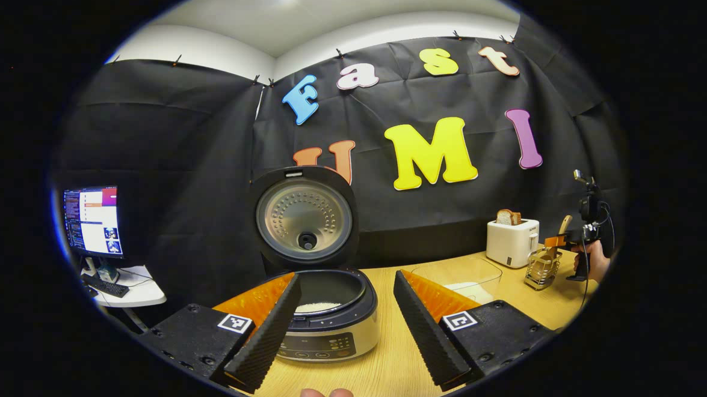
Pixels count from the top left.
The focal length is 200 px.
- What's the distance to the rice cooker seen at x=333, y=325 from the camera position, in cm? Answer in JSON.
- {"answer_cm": 18.0}
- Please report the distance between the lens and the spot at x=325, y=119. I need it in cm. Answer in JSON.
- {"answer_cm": 87.7}
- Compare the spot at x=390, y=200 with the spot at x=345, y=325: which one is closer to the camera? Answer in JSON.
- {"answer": "spot at x=345, y=325"}
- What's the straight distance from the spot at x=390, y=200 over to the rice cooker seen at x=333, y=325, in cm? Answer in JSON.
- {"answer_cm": 59.7}
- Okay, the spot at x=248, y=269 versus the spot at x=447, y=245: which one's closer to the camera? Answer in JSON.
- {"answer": "spot at x=447, y=245"}
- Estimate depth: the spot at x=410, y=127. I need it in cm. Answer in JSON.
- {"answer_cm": 69.7}
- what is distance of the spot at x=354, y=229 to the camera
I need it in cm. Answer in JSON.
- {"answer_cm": 37.0}
